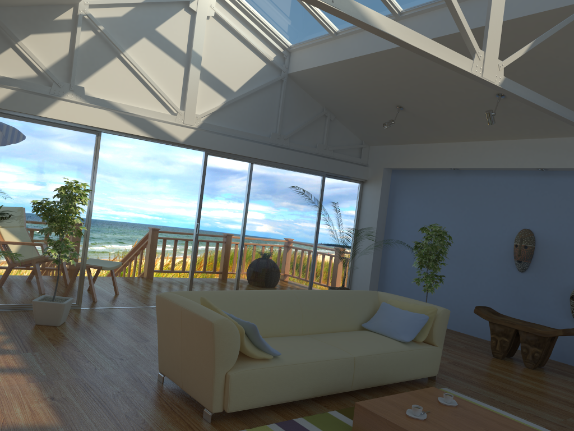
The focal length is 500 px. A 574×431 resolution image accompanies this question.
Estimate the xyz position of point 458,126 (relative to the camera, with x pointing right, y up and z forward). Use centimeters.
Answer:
(221, 114, 639)

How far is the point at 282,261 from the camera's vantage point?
23.5 feet

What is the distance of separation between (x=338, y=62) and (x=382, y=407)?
14.3ft

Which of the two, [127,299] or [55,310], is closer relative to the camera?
[55,310]

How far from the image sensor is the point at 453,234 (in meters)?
6.92

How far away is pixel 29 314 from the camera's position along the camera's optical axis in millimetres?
5007

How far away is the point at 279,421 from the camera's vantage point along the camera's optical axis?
3.17 metres

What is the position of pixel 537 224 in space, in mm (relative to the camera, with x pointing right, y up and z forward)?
(3037, -105, 6018)

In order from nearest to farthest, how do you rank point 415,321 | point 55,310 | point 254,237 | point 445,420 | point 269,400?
point 445,420, point 269,400, point 415,321, point 55,310, point 254,237

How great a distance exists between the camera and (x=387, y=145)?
305 inches

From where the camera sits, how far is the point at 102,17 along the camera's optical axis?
543 centimetres

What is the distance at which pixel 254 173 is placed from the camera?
6755mm

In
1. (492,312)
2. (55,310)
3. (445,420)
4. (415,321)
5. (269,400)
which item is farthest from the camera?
(492,312)

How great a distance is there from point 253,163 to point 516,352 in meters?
4.03

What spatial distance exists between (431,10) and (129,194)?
910cm

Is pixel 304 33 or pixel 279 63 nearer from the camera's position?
pixel 304 33

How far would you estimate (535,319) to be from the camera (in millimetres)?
5944

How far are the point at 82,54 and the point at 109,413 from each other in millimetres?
3911

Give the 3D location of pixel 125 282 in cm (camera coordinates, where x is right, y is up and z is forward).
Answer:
(-242, -100, 745)

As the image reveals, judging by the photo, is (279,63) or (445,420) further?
(279,63)

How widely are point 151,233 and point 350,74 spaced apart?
4.04 meters

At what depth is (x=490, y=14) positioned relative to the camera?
291 cm

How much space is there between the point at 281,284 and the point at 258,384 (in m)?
4.06
